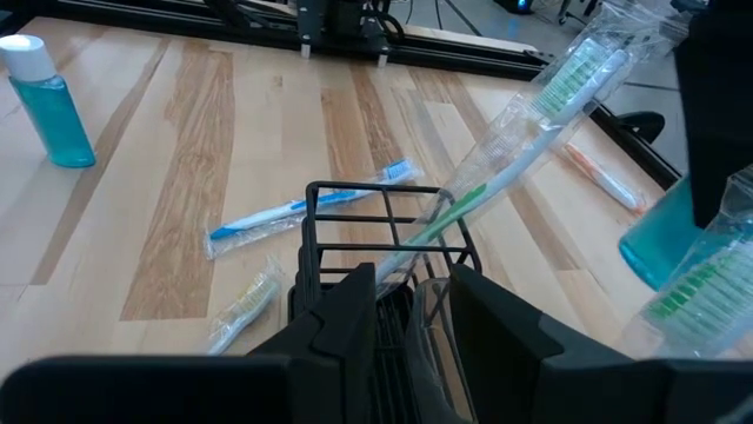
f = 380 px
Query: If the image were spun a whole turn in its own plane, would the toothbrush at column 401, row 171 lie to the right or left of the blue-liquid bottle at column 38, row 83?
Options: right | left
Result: right
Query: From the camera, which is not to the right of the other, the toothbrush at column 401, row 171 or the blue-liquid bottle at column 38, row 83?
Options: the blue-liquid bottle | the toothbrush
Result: the blue-liquid bottle
